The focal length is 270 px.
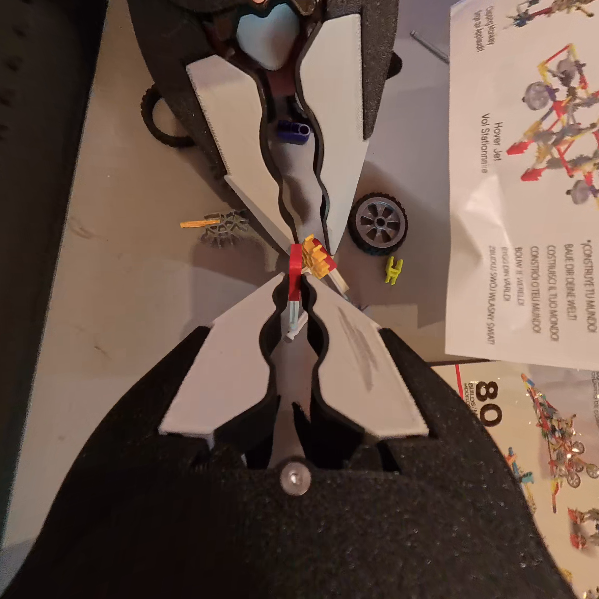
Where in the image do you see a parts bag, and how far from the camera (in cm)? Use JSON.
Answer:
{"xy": [535, 472], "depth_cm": 19.6}

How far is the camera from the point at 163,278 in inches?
6.92

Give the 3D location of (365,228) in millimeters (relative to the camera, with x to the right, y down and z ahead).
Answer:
(48, -51, 199)

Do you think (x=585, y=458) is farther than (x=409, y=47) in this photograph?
No

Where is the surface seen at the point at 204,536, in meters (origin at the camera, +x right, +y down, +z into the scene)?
(-0.015, 0.038, 0.043)

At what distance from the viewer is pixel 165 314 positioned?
173 millimetres

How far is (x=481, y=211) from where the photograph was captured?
0.288 ft

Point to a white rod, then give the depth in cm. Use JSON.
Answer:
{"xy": [294, 314], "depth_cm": 17.4}

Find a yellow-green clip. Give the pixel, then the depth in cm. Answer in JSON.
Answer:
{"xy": [393, 270], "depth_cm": 19.7}

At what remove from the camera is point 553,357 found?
0.075 metres

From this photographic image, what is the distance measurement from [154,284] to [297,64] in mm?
140

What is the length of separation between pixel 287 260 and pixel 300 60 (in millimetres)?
107

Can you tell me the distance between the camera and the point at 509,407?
0.198 metres

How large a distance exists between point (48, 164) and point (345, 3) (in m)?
0.177

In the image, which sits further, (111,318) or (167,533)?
(111,318)

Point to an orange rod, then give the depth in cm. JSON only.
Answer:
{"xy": [199, 224], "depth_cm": 18.1}

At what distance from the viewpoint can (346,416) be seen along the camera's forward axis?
0.067 m

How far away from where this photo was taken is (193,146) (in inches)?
7.46

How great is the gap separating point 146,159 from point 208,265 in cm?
8.2

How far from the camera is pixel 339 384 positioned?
75 millimetres

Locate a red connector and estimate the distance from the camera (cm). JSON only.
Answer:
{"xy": [294, 264], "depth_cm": 13.9}

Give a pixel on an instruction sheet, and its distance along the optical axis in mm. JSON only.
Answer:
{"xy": [535, 156], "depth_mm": 86}

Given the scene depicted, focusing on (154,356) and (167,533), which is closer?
(167,533)
